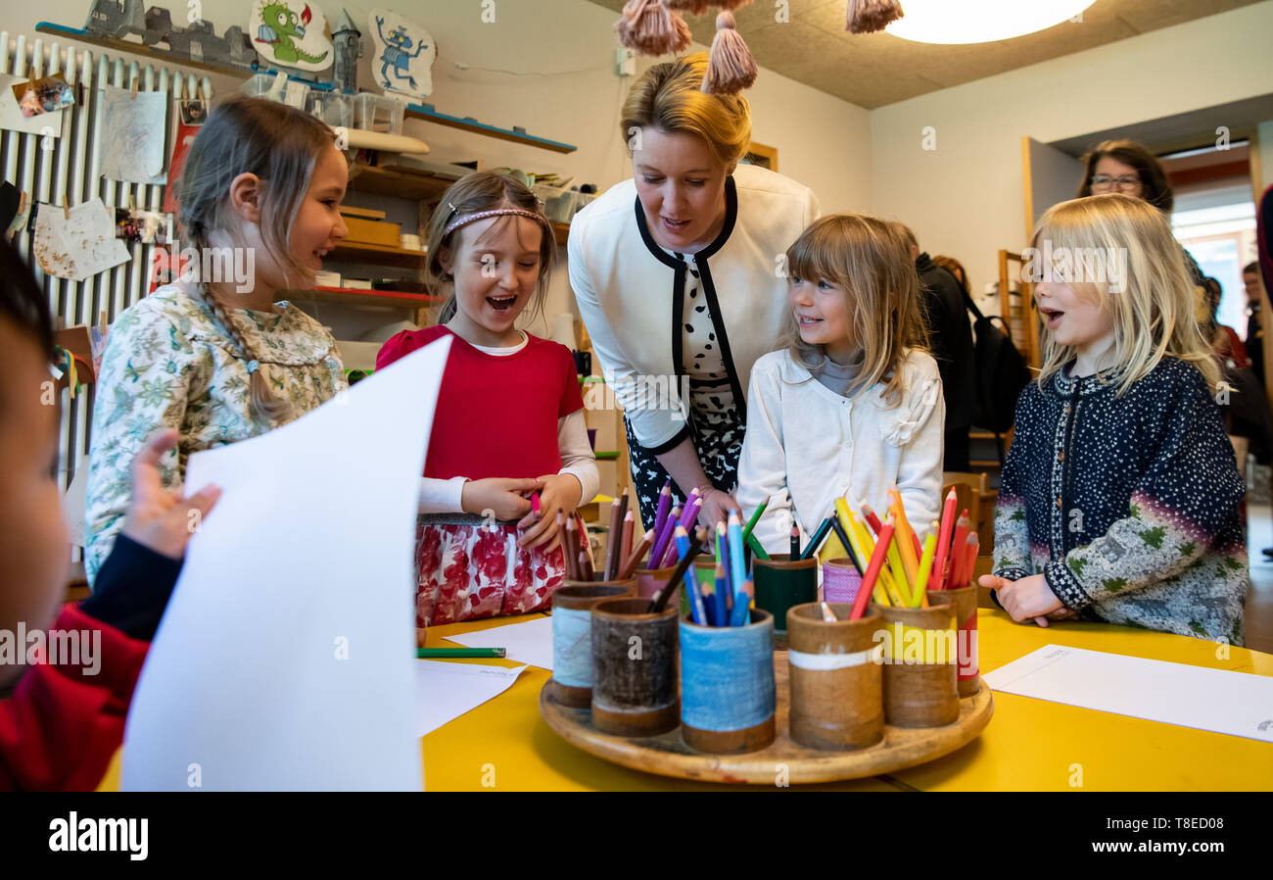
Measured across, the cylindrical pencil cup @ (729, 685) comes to 68 millimetres.
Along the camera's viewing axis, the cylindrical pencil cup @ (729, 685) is 773 millimetres out.
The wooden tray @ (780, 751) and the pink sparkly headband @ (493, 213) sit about 1074 millimetres from each other.
